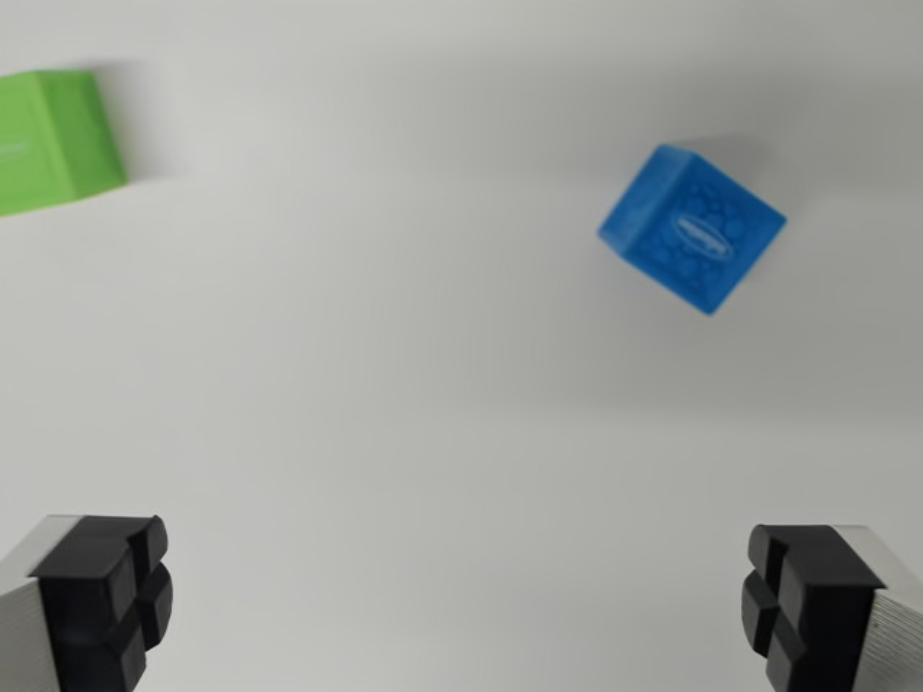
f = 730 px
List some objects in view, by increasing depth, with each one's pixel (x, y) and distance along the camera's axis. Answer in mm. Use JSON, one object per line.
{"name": "green block", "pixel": [56, 143], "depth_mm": 306}
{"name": "blue cube", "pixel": [684, 222], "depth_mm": 325}

